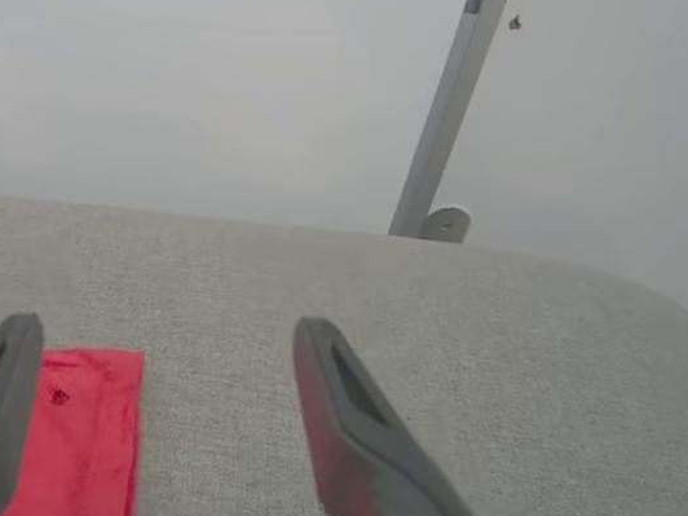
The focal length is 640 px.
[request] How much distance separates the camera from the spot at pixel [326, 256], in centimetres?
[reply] 36.2 cm
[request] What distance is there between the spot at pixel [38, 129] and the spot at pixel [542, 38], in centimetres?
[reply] 42.3 cm
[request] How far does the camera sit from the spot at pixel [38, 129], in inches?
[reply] 19.6 in
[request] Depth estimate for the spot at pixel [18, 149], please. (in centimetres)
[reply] 50.3 cm
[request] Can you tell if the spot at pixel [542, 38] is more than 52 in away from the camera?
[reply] no
